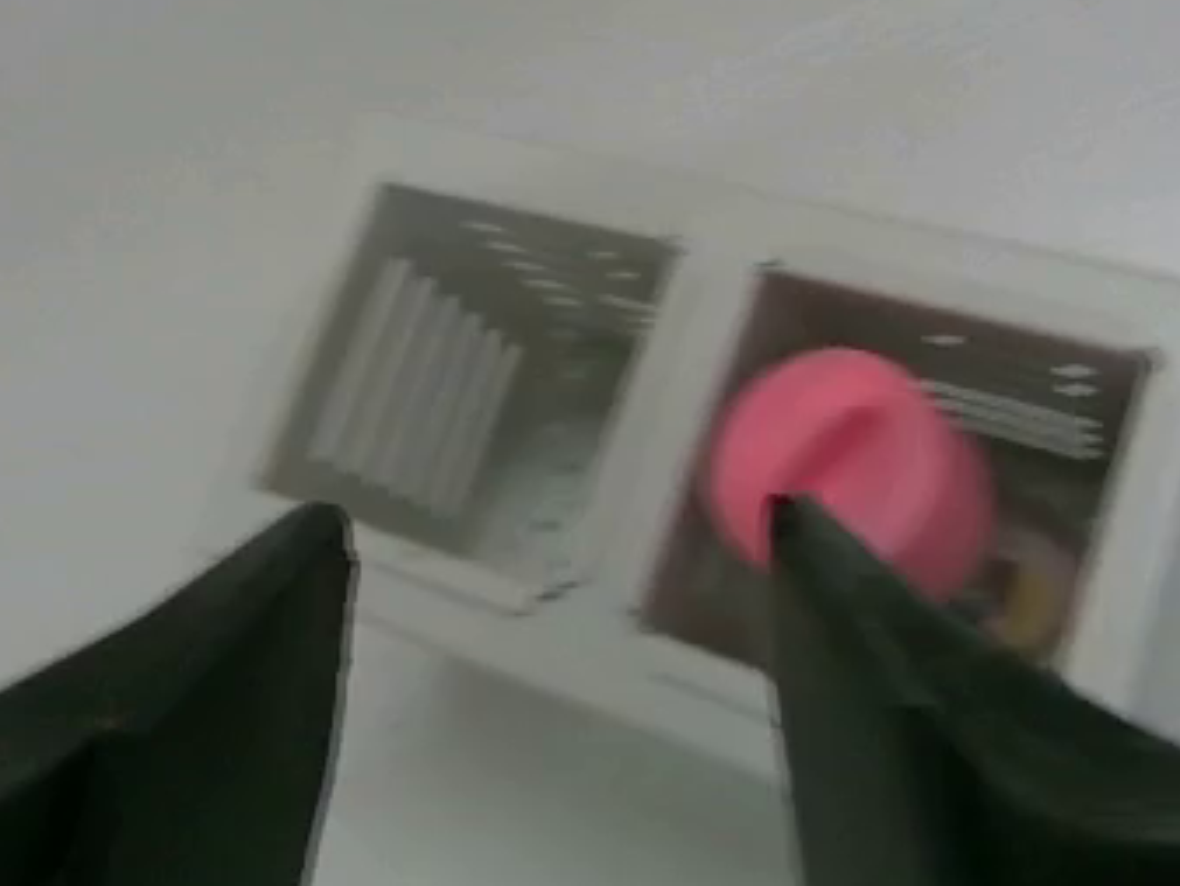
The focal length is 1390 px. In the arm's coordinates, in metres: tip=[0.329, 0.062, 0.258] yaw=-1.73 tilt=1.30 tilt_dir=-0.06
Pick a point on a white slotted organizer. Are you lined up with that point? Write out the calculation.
White slotted organizer: pixel (533, 520)
Going straight down, the gripper lands at: (910, 763)
Error right in the picture ≈ -0.097 m
Error up in the picture ≈ 0.070 m
Picture right, in the arm's axes = (cos(yaw), sin(yaw)) = (cos(-1.73), sin(-1.73)) = (-0.159, -0.987)
Picture up, in the arm's axes = (-sin(yaw), cos(yaw)) = (0.987, -0.159)
Move = error right × picture right + error up × picture up = -0.097 × (-0.159, -0.987) + 0.070 × (0.987, -0.159) = (0.085, 0.085) m
Goal = tip + move = (0.329, 0.062) + (0.085, 0.085) = (0.414, 0.147) m
Length of the move = √(0.085² + 0.085²) = 0.120 m
Lined up (within 0.02 m)? 0.120 ≥ 0.02, so no
